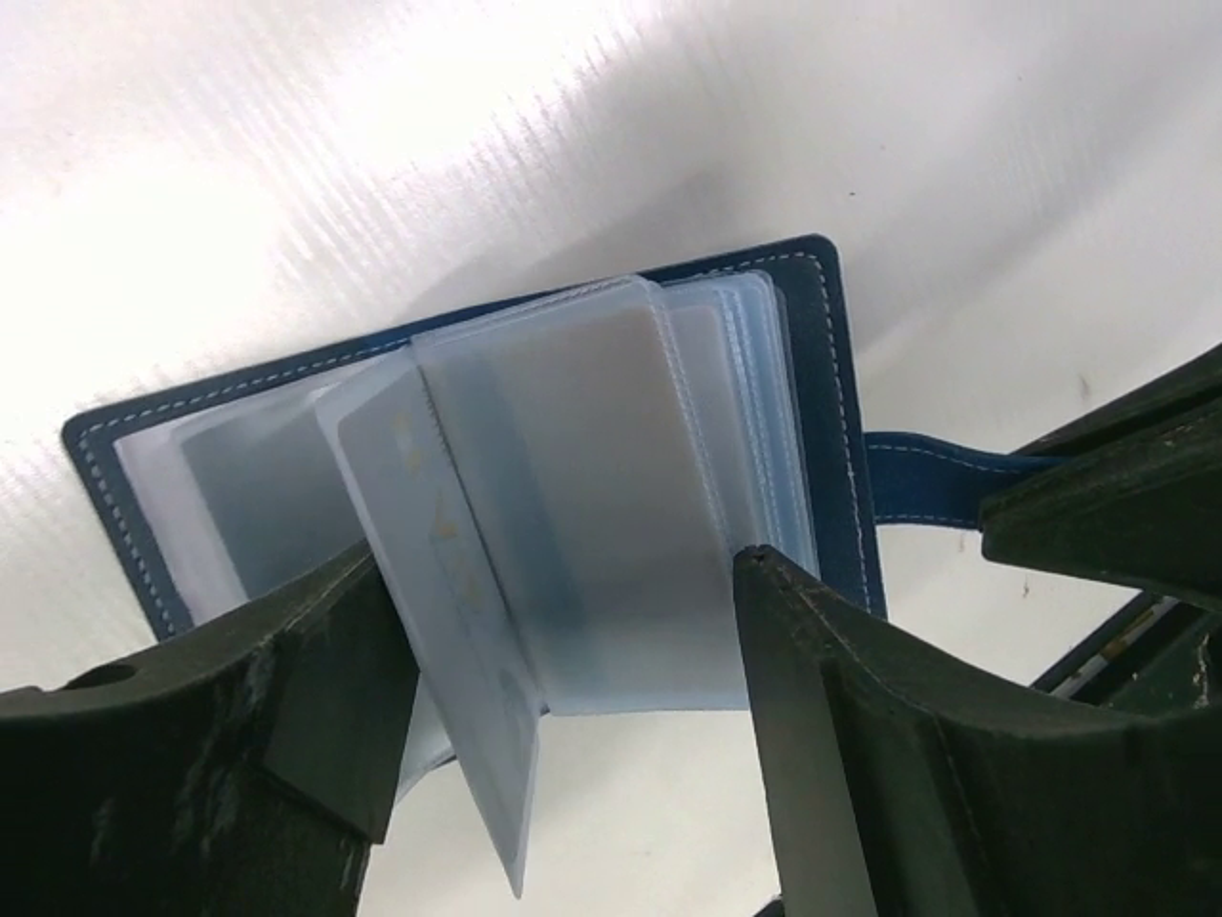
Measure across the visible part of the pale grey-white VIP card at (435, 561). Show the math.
Actual size: about 9.4 cm
Endpoints: (360, 374), (530, 796)
Size in pixels = sqrt((530 - 360)^2 + (796 - 374)^2) = 455 px
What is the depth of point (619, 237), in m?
0.171
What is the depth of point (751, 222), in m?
0.181
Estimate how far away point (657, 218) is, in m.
0.173
